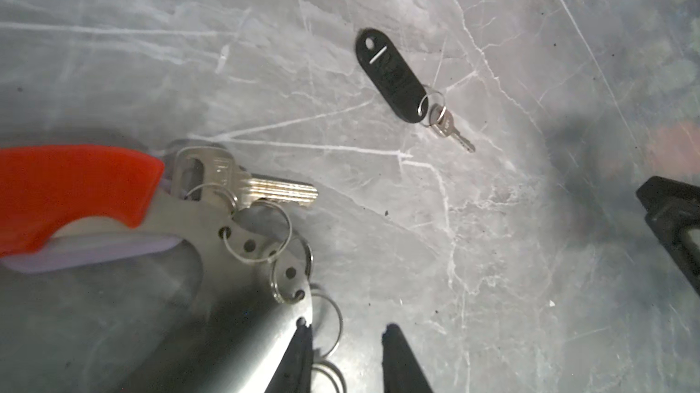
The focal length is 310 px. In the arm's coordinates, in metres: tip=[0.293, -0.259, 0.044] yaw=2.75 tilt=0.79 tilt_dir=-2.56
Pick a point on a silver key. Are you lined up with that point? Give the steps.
Silver key: pixel (255, 185)
Where the gripper would land if lowered vertically: (309, 320)
Error right in the picture ~ -0.023 m
Error up in the picture ~ 0.048 m
Picture right, in the arm's axes = (cos(yaw), sin(yaw)) = (cos(2.75), sin(2.75)) = (-0.924, 0.382)
Picture up, in the arm's axes = (-sin(yaw), cos(yaw)) = (-0.382, -0.924)
Move = error right * picture right + error up * picture up = -0.023 * (-0.924, 0.382) + 0.048 * (-0.382, -0.924) = (0.003, -0.053) m
Target = tip + move = (0.293, -0.259) + (0.003, -0.053) = (0.296, -0.312) m
Length of the move = sqrt(0.003**2 + (-0.053)**2) = 0.053 m
Lined up (within 0.02 m)? 0.053 >= 0.02, so no
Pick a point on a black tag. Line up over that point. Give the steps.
Black tag: pixel (392, 78)
Where the gripper would land if lowered vertically: (309, 320)
Error right in the picture ~ 0.039 m
Error up in the picture ~ 0.099 m
Picture right, in the arm's axes = (cos(yaw), sin(yaw)) = (cos(2.75), sin(2.75)) = (-0.924, 0.382)
Picture up, in the arm's axes = (-sin(yaw), cos(yaw)) = (-0.382, -0.924)
Move = error right * picture right + error up * picture up = 0.039 * (-0.924, 0.382) + 0.099 * (-0.382, -0.924) = (-0.074, -0.077) m
Target = tip + move = (0.293, -0.259) + (-0.074, -0.077) = (0.219, -0.336) m
Length of the move = sqrt((-0.074)**2 + (-0.077)**2) = 0.107 m
Lined up to begin with (within 0.02 m)? 0.107 >= 0.02, so no
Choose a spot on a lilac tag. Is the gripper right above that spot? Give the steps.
Lilac tag: pixel (92, 253)
Where the gripper would land if lowered vertically: (309, 320)
Error right in the picture ~ -0.069 m
Error up in the picture ~ 0.027 m
Picture right, in the arm's axes = (cos(yaw), sin(yaw)) = (cos(2.75), sin(2.75)) = (-0.924, 0.382)
Picture up, in the arm's axes = (-sin(yaw), cos(yaw)) = (-0.382, -0.924)
Move = error right * picture right + error up * picture up = -0.069 * (-0.924, 0.382) + 0.027 * (-0.382, -0.924) = (0.053, -0.051) m
Target = tip + move = (0.293, -0.259) + (0.053, -0.051) = (0.346, -0.310) m
Length of the move = sqrt(0.053**2 + (-0.051)**2) = 0.074 m
Lined up (within 0.02 m)? 0.074 >= 0.02, so no
